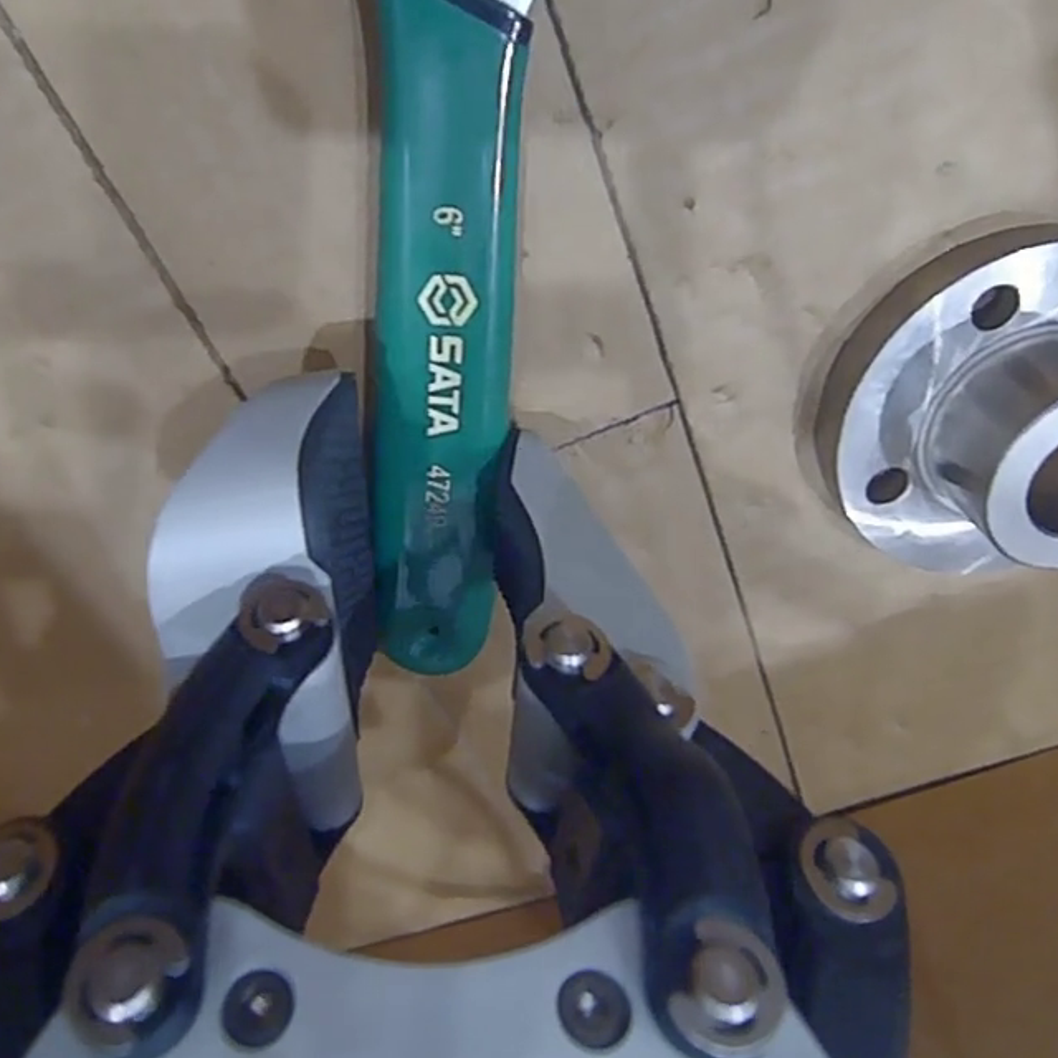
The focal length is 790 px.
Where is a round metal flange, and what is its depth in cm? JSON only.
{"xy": [1012, 409], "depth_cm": 10.3}
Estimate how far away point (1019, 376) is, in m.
0.105
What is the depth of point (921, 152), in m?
0.106
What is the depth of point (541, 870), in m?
0.184
